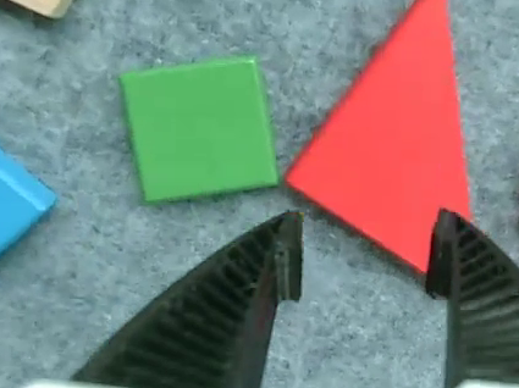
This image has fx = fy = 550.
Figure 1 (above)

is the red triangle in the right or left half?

right

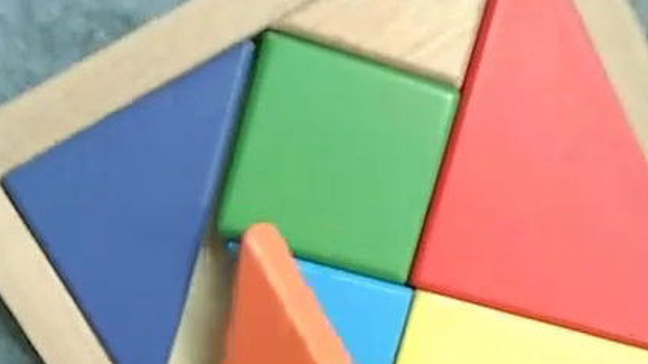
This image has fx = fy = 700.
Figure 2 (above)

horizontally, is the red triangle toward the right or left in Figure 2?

right

